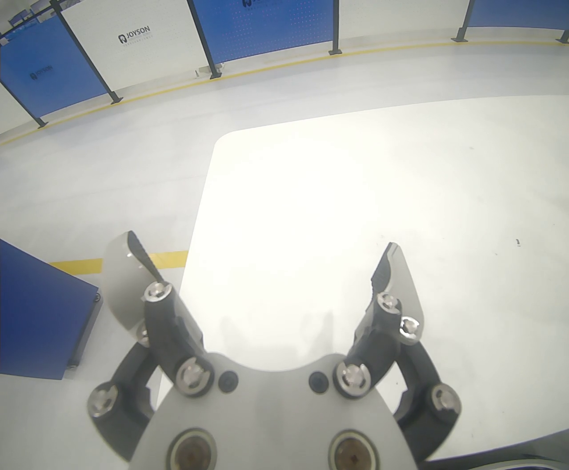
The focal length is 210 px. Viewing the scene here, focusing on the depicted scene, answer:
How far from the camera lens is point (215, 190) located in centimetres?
42.1

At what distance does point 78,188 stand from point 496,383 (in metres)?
2.653

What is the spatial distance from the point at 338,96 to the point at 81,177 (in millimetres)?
2518

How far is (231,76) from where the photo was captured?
8.611 feet

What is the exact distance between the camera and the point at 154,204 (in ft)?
5.001

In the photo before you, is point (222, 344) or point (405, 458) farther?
point (222, 344)

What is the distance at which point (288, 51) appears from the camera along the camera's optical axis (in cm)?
249.6

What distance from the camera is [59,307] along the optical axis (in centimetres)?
95.7

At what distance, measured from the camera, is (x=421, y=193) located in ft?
1.114

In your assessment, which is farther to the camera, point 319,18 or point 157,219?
point 319,18

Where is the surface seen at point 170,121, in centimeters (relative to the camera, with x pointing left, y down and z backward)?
(113.1, -121.1, -221.8)

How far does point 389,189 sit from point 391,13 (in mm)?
3104

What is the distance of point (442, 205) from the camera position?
32.0 centimetres

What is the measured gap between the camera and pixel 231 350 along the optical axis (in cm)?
25.2

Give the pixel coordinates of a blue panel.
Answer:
(36, 311)

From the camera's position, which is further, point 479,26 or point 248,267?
point 479,26

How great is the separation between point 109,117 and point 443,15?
418.3 centimetres

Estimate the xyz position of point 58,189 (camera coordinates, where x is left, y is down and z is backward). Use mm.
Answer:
(2076, -431, -1891)
